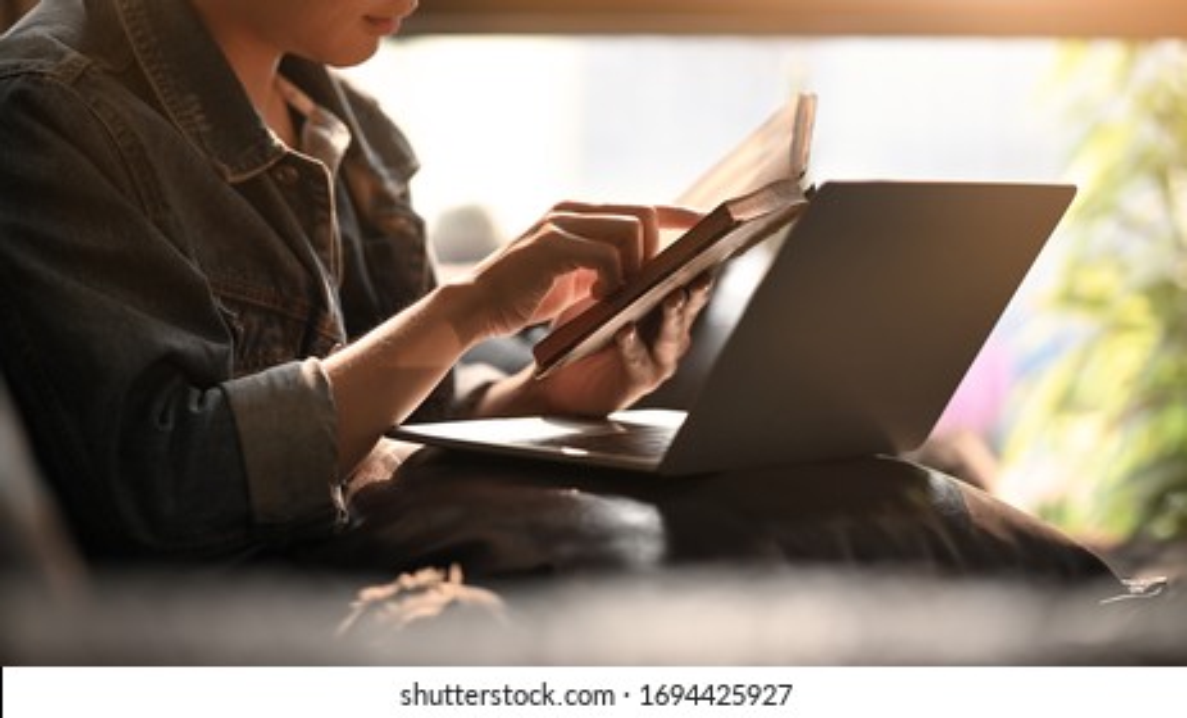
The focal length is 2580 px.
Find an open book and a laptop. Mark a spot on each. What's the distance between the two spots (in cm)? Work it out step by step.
Open book: pixel (713, 239), depth ≈ 134.2 cm
Laptop: pixel (819, 337), depth ≈ 139.7 cm
Gap in the image plane ≈ 7.8 cm
Depth gap = 139.7 − 134.2 = 5.5 cm
Total distance = √(gap in the image plane² + depth gap²) = √(7.8² + 5.5²) = 9.5 cm
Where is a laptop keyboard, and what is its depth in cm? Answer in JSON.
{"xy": [616, 439], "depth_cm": 147.2}
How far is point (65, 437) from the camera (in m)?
1.347
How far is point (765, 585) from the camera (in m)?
1.359
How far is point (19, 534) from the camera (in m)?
1.295
